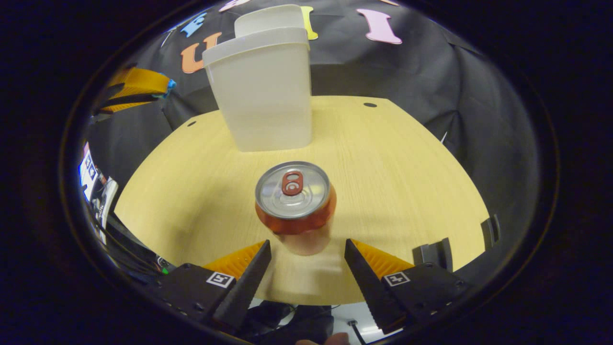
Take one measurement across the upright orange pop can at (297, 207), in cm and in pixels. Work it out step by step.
True size ≈ 5.8 cm
Opposite edges: (255, 202), (334, 212)
Size in the image = √((334 − 255)² + (212 − 202)²) = 80 px
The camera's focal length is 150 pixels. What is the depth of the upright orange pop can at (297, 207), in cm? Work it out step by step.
Depth = focal length × true size ÷ size in the image = 150 × 5.8 ÷ 80 = 10.9 cm
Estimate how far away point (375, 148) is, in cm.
30.3
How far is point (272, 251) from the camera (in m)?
0.17
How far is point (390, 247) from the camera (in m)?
0.16
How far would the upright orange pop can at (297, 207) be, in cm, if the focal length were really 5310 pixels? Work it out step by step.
Depth = focal length × true size ÷ size in the image = 5310 × 5.8 ÷ 80 = 385.0 cm
